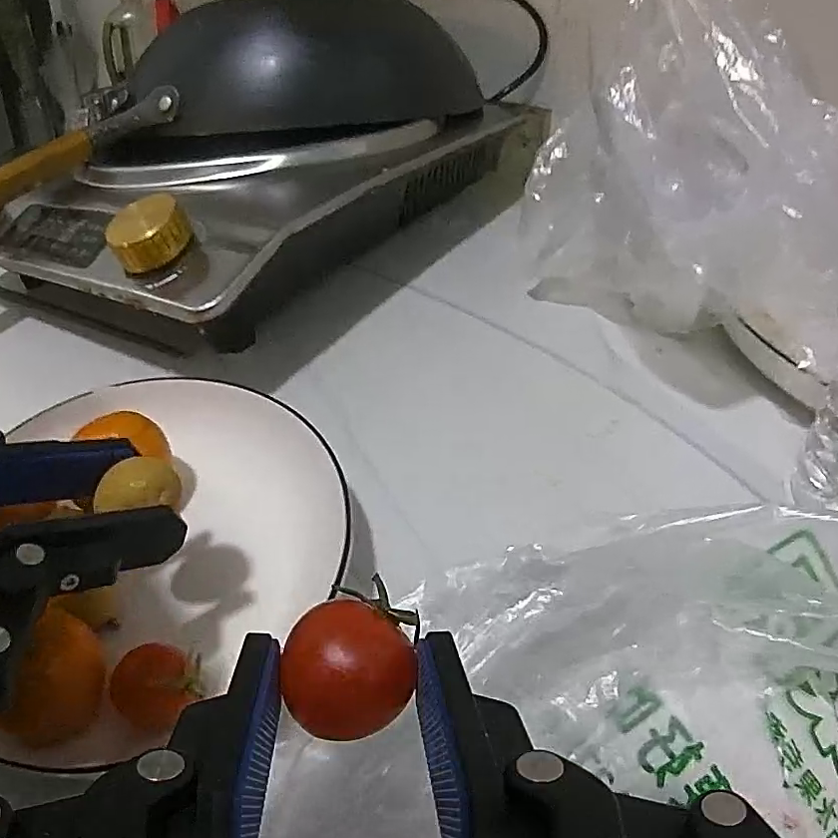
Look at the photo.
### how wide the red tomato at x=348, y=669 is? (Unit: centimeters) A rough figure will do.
3

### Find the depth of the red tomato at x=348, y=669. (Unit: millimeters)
113

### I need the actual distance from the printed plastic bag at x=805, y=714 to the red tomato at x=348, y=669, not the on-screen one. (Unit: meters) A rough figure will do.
0.18

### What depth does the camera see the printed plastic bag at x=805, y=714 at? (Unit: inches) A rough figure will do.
6

